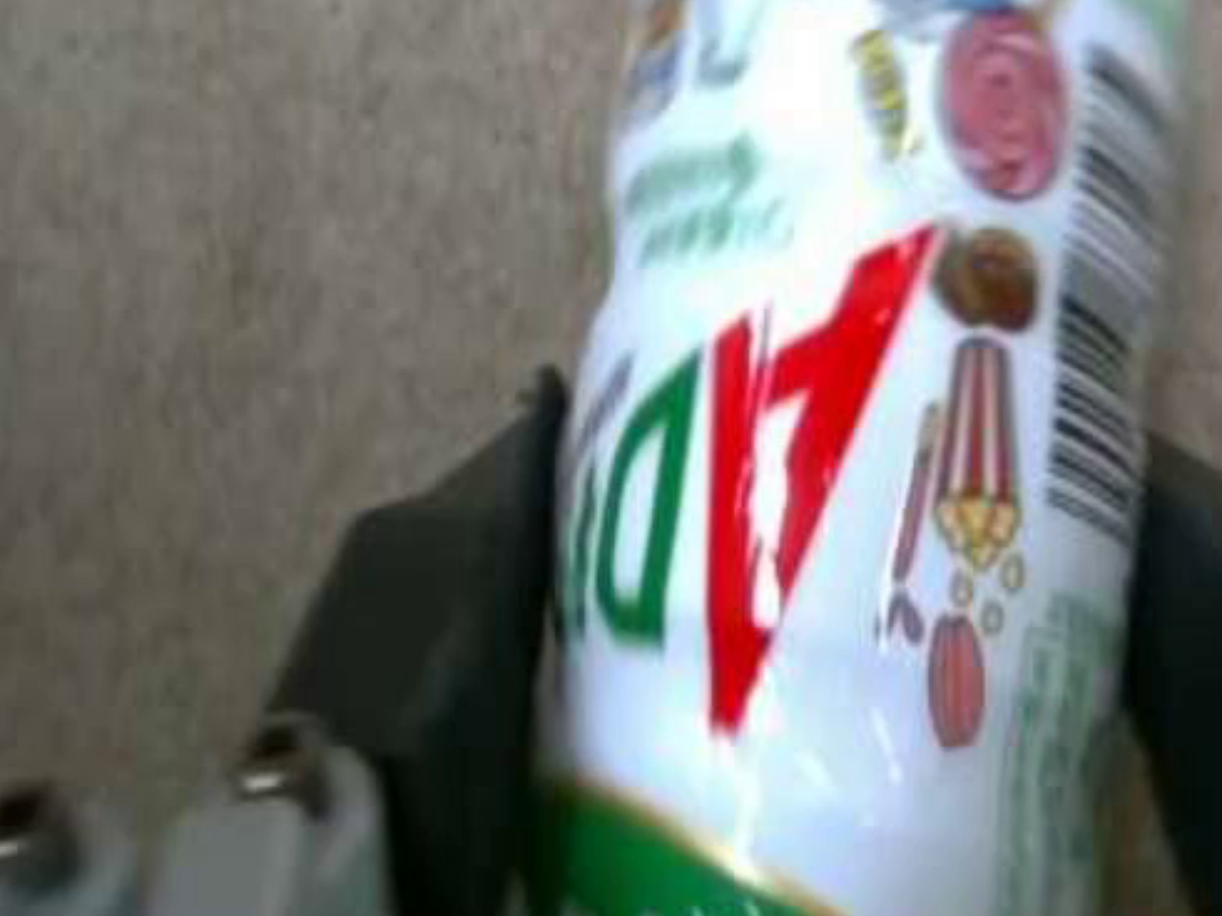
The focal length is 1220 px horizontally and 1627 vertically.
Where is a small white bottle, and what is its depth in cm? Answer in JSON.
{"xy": [857, 451], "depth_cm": 9.8}
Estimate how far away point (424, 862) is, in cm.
8.9
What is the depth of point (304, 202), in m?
0.15
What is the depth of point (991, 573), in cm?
9.8
